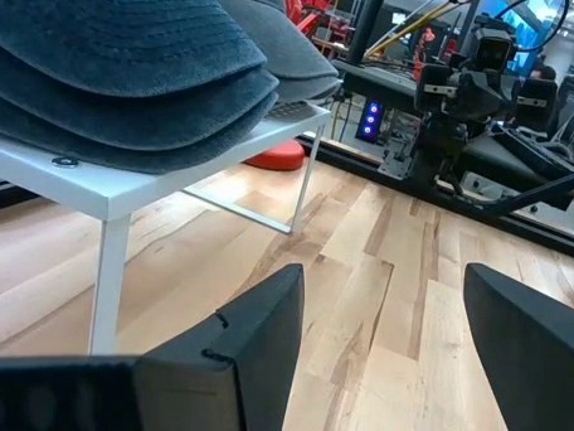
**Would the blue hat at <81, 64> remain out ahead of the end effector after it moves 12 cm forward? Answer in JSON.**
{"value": false}

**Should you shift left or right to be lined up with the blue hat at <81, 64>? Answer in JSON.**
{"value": "left"}

